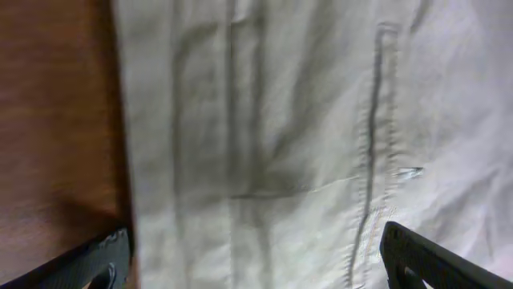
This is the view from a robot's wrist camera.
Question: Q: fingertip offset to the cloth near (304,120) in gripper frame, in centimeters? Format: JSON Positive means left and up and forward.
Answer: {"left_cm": -2, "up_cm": 3, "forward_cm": 5}

